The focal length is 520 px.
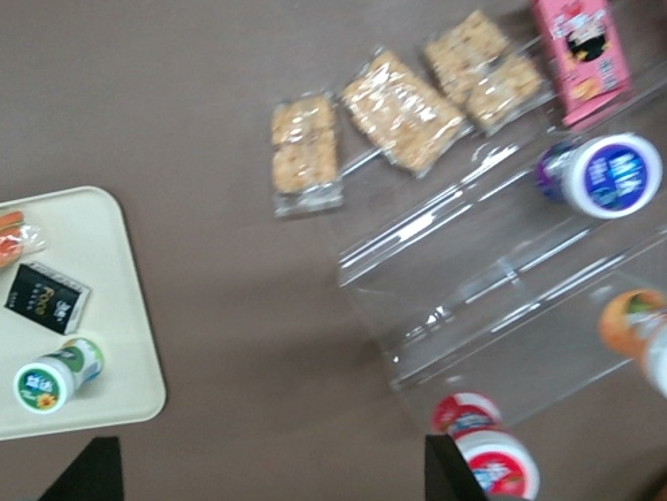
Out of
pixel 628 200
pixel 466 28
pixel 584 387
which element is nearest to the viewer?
pixel 628 200

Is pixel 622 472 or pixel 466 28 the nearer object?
pixel 466 28

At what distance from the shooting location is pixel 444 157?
51.6 centimetres

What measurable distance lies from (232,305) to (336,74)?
0.260 meters

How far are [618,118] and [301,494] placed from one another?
0.517 m

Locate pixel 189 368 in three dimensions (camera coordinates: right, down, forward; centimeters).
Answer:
(-16.0, 13.2, 56.6)

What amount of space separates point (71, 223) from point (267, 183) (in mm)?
217

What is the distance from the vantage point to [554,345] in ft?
1.785

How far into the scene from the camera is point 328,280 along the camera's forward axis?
542 mm

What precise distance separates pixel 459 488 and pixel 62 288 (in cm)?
52.3

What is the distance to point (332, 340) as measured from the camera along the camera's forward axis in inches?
21.79

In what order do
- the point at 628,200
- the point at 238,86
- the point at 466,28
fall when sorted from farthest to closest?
the point at 238,86, the point at 466,28, the point at 628,200

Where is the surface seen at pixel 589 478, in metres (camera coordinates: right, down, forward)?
(0.280, 0.250, 0.567)

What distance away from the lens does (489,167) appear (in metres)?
0.516

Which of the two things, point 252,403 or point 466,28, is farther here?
point 252,403

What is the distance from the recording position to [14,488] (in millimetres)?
599

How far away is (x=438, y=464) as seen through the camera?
0.121 meters

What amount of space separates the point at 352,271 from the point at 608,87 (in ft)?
0.922

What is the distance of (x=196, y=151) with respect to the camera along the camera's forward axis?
0.526m

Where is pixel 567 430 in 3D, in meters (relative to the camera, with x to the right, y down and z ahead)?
(0.250, 0.194, 0.559)

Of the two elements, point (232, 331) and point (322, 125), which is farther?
point (232, 331)

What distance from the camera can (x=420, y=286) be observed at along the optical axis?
539 millimetres

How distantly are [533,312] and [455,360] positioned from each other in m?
0.094
